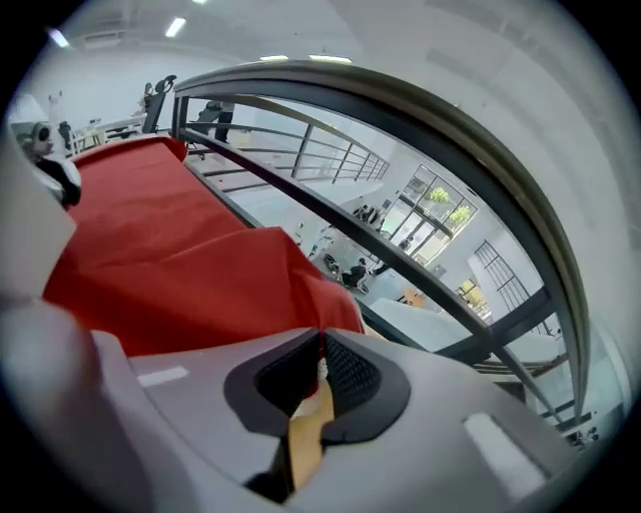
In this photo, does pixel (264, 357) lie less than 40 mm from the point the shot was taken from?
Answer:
No.
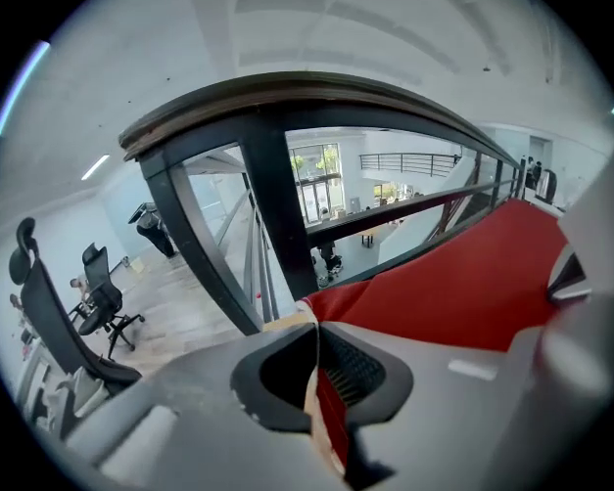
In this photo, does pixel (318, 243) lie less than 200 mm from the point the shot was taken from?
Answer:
No.
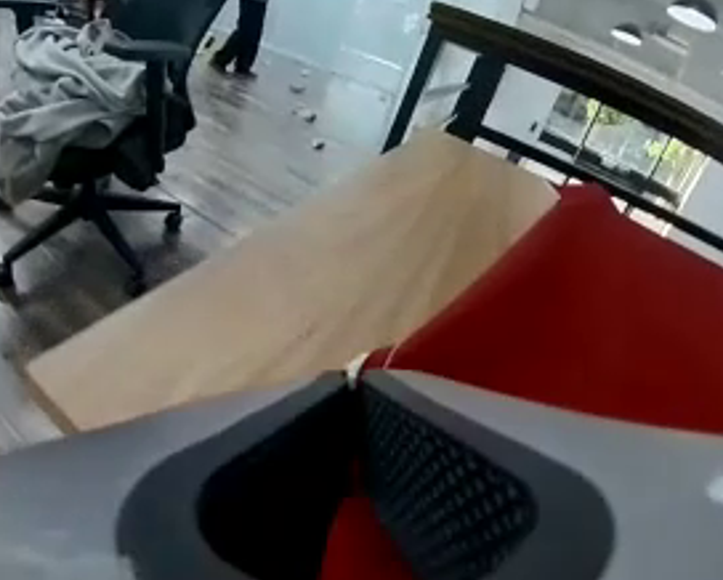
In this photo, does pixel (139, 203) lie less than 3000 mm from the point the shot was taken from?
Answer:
Yes.
